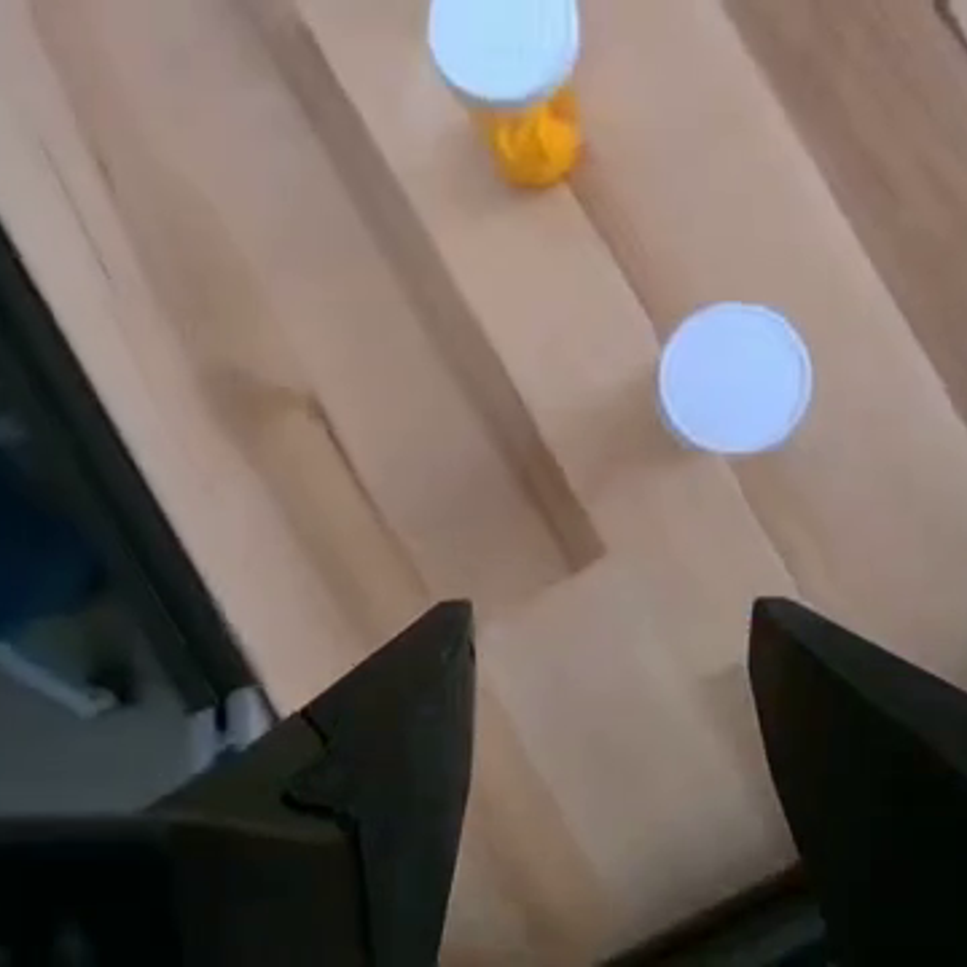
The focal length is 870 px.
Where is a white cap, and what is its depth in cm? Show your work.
Position in the image: (734, 380)
Edges: (659, 378), (812, 378)
Span in pixels = 812 - 659 = 153 px
Physical span ~ 2.5 cm
Depth = focal length * physical span / span in pixels = 870 * 2.5 / 153 = 14.2 cm
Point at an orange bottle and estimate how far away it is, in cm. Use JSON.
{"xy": [506, 68], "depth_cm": 15.0}
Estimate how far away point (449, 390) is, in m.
0.216
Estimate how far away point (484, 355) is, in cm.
21.5
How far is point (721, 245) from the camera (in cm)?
20.9
